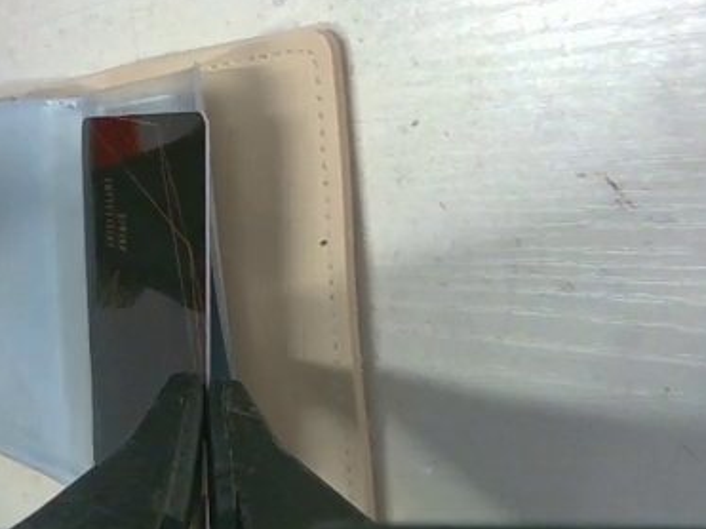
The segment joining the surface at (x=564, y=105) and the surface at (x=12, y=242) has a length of 14 cm.
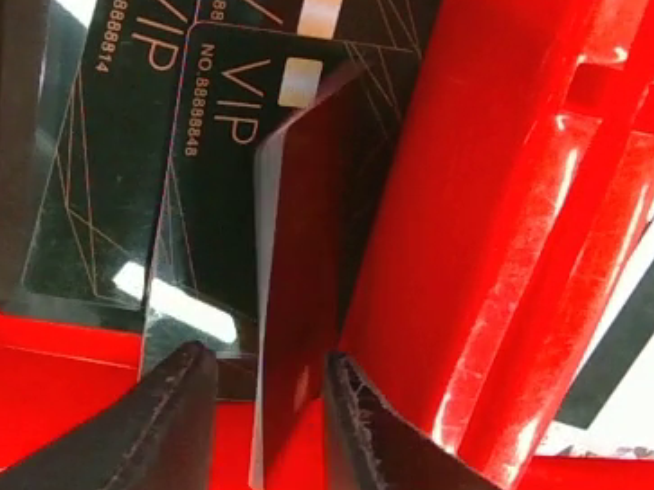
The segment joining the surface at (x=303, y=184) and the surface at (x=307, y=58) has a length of 4 cm.
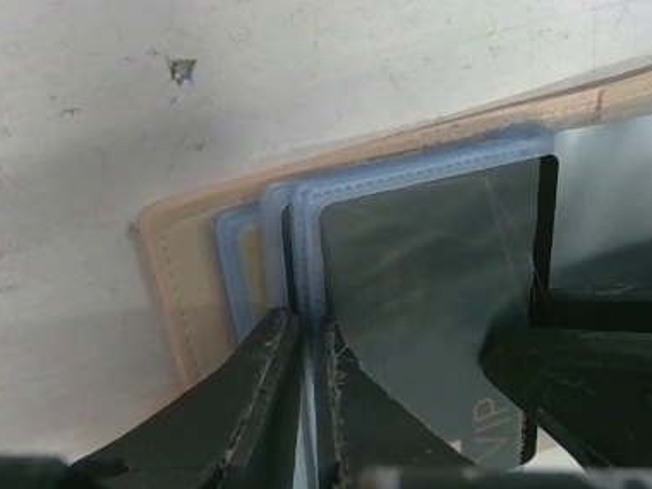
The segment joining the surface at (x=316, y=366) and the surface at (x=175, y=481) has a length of 9 cm.
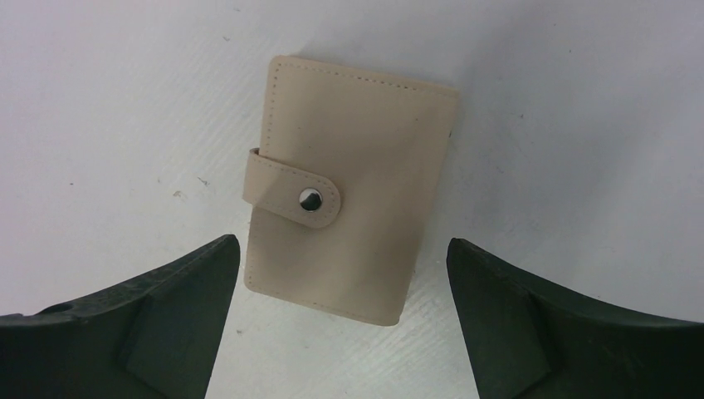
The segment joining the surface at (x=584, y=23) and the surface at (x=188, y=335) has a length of 17 cm.
